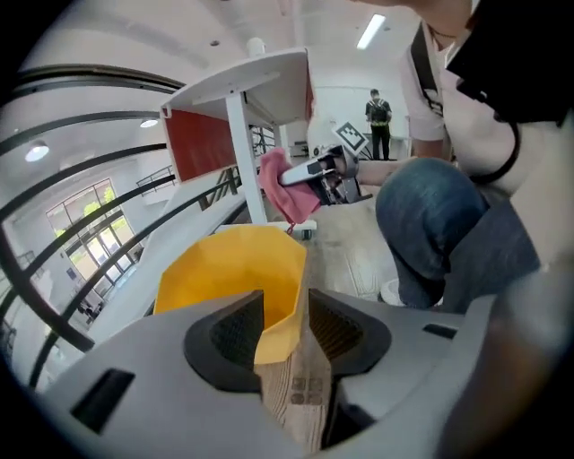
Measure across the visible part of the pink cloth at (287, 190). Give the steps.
Real span: about 12.8 cm
Edges: (263, 156), (307, 218)
Span in the image = sqrt((307 - 263)^2 + (218 - 156)^2) = 76 px
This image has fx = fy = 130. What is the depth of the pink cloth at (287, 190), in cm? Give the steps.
Distance from the camera = focal length * real span / span in the image = 130 * 12.8 / 76 = 21.9 cm
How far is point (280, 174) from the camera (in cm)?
22.5
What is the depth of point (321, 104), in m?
2.897
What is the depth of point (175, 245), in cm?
60.0
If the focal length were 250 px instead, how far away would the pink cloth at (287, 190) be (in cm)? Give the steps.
Distance from the camera = focal length * real span / span in the image = 250 * 12.8 / 76 = 42.1 cm
